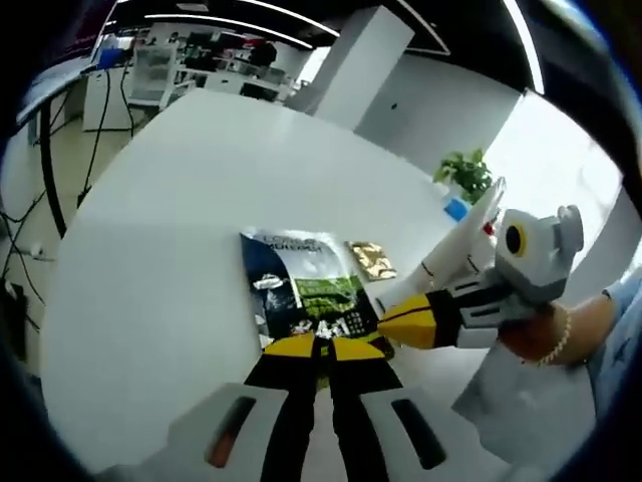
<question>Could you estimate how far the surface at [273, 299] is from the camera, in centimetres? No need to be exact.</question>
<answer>16 centimetres from the camera.</answer>
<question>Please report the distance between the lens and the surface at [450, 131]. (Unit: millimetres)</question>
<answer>The surface at [450, 131] sits about 2230 millimetres away.</answer>
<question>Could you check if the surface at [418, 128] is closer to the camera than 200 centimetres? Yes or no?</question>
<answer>no</answer>
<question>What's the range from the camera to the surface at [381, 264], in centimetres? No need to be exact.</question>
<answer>I'd say 27 centimetres.</answer>
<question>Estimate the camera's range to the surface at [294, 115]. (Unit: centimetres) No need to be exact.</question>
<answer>Looks like 81 centimetres.</answer>
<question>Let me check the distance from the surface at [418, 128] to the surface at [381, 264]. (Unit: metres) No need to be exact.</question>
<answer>Roughly 3.17 metres in a straight line.</answer>
